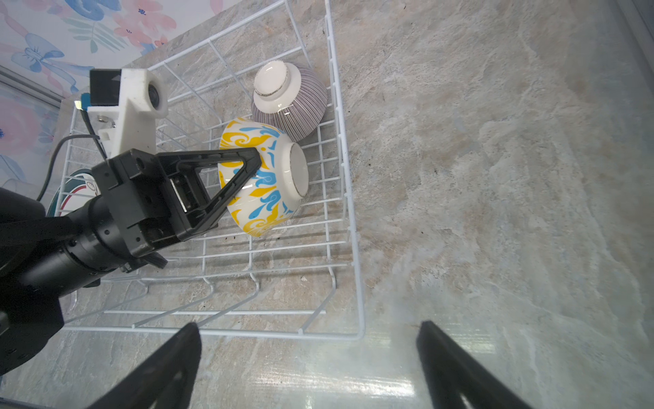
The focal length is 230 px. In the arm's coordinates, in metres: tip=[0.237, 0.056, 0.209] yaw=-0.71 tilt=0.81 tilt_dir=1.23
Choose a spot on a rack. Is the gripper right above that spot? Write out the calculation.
Rack: at (298, 266)
Going straight down, the gripper lands at: (365, 293)
Error right in the image: about -0.085 m
Error up in the image: about 0.031 m
Image right, in the arm's axes = (cos(yaw), sin(yaw)) = (cos(-0.71), sin(-0.71)) = (0.758, -0.652)
Image up, in the arm's axes = (-sin(yaw), cos(yaw)) = (0.652, 0.758)
Move = error right * image right + error up * image up = -0.085 * (0.758, -0.652) + 0.031 * (0.652, 0.758) = (-0.044, 0.079) m
Target = tip + move = (0.237, 0.056) + (-0.044, 0.079) = (0.193, 0.135) m
Length of the move = sqrt((-0.044)^2 + 0.079^2) = 0.090 m
Lined up (within 0.02 m)? 0.090 >= 0.02, so no
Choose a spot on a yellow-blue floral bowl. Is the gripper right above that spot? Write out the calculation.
Yellow-blue floral bowl: at (266, 202)
Going straight down, the gripper lands at: (365, 293)
Error right in the image: about -0.070 m
Error up in the image: about 0.083 m
Image right, in the arm's axes = (cos(yaw), sin(yaw)) = (cos(-0.71), sin(-0.71)) = (0.758, -0.652)
Image up, in the arm's axes = (-sin(yaw), cos(yaw)) = (0.652, 0.758)
Move = error right * image right + error up * image up = -0.070 * (0.758, -0.652) + 0.083 * (0.652, 0.758) = (0.001, 0.109) m
Target = tip + move = (0.237, 0.056) + (0.001, 0.109) = (0.238, 0.165) m
Length of the move = sqrt(0.001^2 + 0.109^2) = 0.109 m
Lined up (within 0.02 m)? 0.109 >= 0.02, so no
